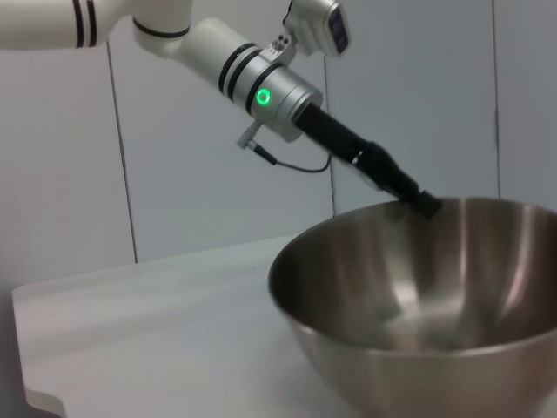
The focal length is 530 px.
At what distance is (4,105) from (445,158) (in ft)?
2.17

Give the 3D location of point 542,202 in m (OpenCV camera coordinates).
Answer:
(0.327, -0.010, 0.675)

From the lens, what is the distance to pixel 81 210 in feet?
2.80

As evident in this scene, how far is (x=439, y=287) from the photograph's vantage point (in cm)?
47.3

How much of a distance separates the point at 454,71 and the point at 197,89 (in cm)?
42.2

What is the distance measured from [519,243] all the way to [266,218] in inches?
24.01

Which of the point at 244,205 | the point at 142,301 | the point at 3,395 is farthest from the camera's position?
the point at 244,205

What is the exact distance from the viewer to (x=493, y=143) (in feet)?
2.38

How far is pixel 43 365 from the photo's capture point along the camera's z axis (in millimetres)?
499

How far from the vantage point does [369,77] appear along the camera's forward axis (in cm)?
92.5

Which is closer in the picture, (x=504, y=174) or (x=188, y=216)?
(x=504, y=174)

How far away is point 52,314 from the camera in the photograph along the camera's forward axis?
652 millimetres

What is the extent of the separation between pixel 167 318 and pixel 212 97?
0.46m

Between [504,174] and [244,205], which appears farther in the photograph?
[244,205]

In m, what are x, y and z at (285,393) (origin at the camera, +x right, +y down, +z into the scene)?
(0.001, 0.141, 0.407)

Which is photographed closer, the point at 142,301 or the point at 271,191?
the point at 142,301

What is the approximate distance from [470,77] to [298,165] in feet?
1.24

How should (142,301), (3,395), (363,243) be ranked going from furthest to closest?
(3,395) → (142,301) → (363,243)

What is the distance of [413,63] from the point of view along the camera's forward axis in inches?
32.63

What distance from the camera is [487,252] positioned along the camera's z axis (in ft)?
1.50

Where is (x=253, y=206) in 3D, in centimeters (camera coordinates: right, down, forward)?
(-5.8, -0.6, 98.9)

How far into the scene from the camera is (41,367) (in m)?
0.49

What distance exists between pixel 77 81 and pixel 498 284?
68.4cm
